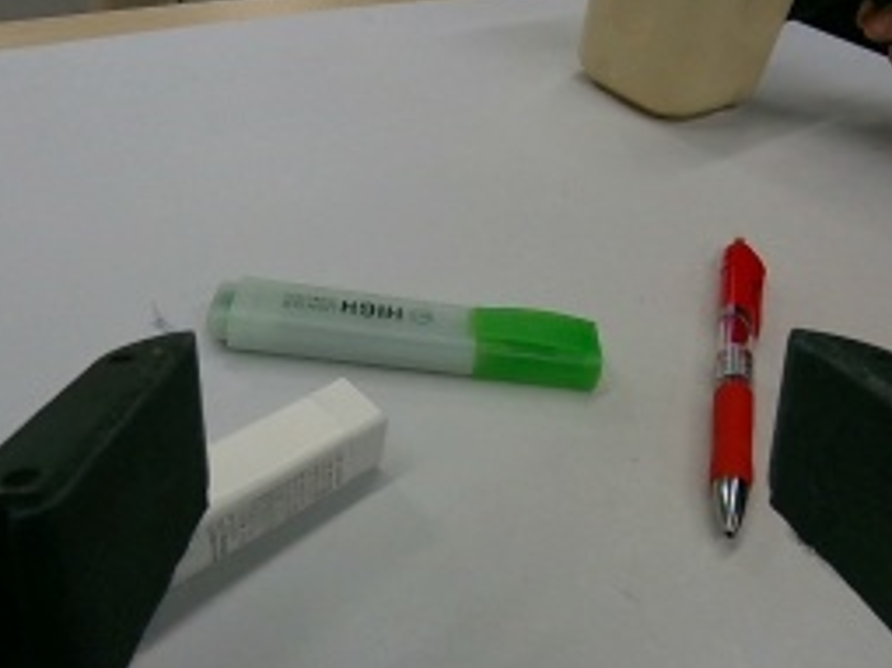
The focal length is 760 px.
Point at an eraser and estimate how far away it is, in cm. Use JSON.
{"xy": [309, 449], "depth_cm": 18.5}
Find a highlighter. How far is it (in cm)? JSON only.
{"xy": [292, 320], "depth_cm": 23.0}
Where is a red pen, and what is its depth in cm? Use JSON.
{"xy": [743, 278], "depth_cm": 28.1}
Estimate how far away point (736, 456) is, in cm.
21.2
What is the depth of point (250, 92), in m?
0.38
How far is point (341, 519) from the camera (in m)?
0.19
